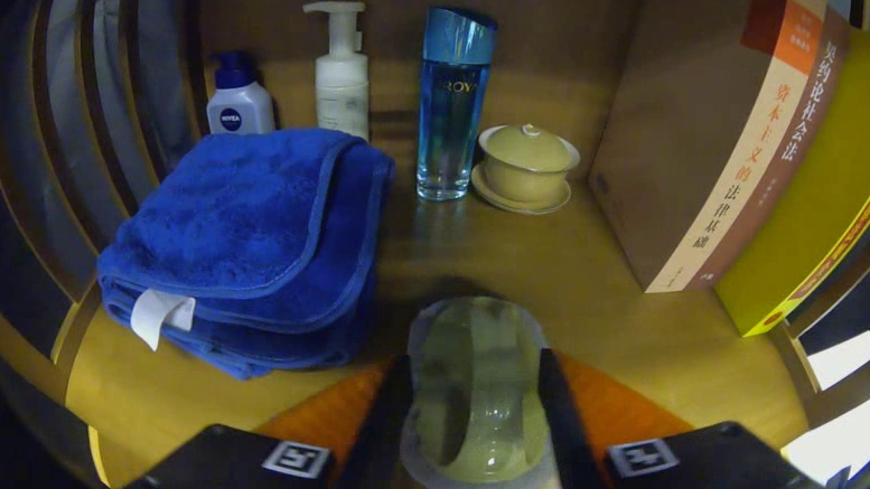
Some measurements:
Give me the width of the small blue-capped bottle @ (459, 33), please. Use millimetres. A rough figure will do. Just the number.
48

